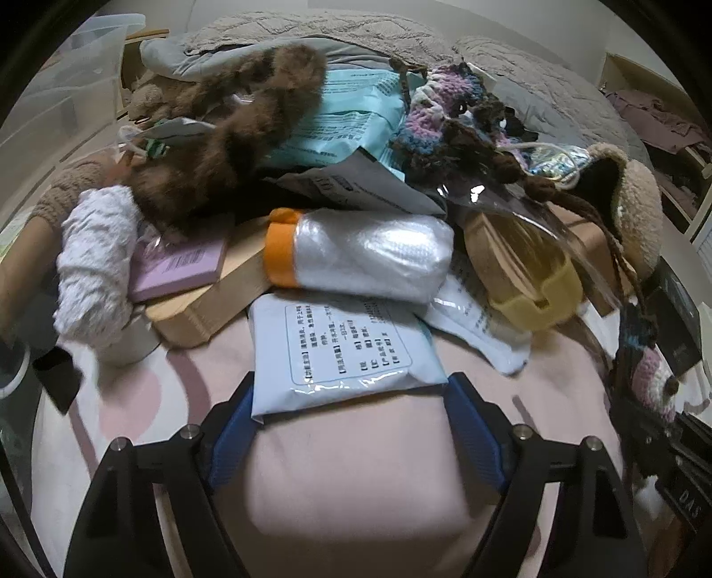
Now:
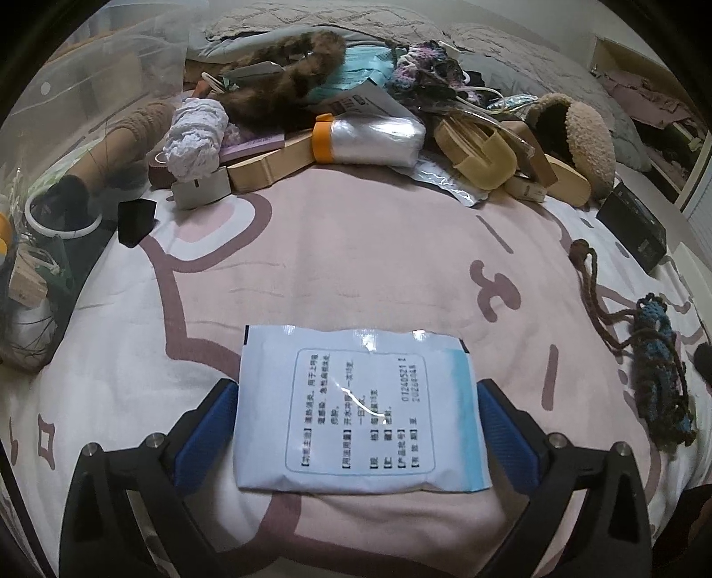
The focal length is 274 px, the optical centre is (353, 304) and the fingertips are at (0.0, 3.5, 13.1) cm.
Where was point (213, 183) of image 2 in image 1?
[130, 339]
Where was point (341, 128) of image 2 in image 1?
[308, 240]
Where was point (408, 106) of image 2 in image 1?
[425, 187]
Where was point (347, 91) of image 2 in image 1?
[322, 164]
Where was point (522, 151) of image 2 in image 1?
[589, 278]
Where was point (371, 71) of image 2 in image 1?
[367, 117]
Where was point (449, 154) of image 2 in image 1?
[487, 281]
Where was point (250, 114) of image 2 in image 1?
[171, 210]
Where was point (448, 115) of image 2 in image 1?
[492, 215]
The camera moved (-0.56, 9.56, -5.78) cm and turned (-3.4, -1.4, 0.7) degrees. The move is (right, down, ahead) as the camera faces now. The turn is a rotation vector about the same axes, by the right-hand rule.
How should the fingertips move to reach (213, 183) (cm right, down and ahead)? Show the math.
Match in image 1: (130, 339)
Lens distortion: too large to triangulate
Depth by eye ≈ 16.2 cm
Right of the camera ≈ -9.9 cm
Down from the camera ≈ -8.6 cm
Offset = (right, down, depth) − fingertips = (-9.9, -8.6, 16.2) − (0.0, 3.5, 13.1) = (-9.9, -12.1, 3.1) cm
Is that point where the fingertips would close? no
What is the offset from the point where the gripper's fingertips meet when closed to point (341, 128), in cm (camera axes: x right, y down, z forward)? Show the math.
Match in image 1: (308, 240)
Lens distortion: too large to triangulate
Depth by eye ≈ 17.1 cm
Right of the camera ≈ -0.9 cm
Down from the camera ≈ -12.9 cm
Offset = (right, down, depth) − fingertips = (-0.9, -12.9, 17.1) − (0.0, 3.5, 13.1) = (-0.9, -16.4, 4.0) cm
Is that point where the fingertips would close? no
